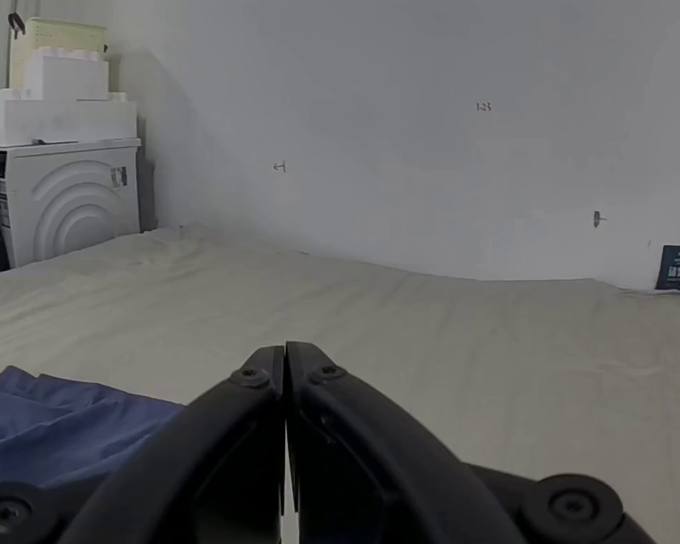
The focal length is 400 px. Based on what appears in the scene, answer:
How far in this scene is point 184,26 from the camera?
1.25 m

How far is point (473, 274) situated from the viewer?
1137mm

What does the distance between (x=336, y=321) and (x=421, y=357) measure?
19.8 centimetres

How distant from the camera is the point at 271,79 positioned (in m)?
1.19

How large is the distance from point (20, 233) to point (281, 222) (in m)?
0.87

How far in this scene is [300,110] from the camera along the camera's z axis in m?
1.19

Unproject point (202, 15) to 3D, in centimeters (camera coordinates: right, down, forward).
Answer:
(-50.8, -94.4, 121.0)

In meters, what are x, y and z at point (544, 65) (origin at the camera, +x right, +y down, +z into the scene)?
(0.563, -0.507, 0.877)

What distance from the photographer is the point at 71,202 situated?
1135 mm

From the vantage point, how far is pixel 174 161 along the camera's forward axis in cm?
146.6

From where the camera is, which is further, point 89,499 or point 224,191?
point 224,191

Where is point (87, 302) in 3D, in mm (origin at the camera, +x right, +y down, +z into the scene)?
(-548, 93, 772)

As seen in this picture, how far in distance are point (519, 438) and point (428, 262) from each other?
736 mm

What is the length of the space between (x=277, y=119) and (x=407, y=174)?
467mm

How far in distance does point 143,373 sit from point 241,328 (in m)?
0.22

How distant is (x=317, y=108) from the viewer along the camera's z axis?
1.17 meters

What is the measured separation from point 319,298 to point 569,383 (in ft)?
1.80

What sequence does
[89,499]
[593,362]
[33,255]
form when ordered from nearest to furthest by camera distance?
[89,499]
[593,362]
[33,255]

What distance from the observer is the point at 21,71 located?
3.405 ft

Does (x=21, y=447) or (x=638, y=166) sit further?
(x=638, y=166)

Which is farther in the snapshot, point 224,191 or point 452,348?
point 224,191

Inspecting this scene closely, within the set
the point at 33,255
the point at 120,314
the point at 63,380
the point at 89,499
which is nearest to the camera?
the point at 89,499

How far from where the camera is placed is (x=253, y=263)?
3.623 feet
